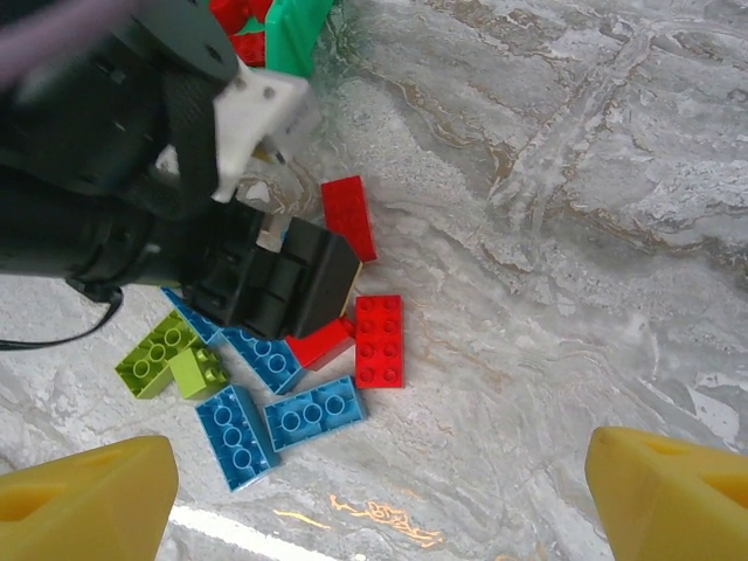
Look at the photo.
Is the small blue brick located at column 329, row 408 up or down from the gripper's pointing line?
down

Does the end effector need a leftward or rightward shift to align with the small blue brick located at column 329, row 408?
left

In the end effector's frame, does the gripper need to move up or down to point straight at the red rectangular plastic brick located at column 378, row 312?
down

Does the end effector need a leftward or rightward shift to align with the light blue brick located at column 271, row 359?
left

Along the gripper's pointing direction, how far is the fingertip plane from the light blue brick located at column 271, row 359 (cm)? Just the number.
19.6

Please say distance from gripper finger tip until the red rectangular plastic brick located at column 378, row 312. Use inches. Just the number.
8.9

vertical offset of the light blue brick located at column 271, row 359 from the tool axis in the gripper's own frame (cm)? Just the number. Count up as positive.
-11.3

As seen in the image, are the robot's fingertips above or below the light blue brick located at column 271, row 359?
Below

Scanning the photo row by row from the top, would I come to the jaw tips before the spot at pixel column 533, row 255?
No

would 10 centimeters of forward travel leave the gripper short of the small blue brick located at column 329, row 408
Yes

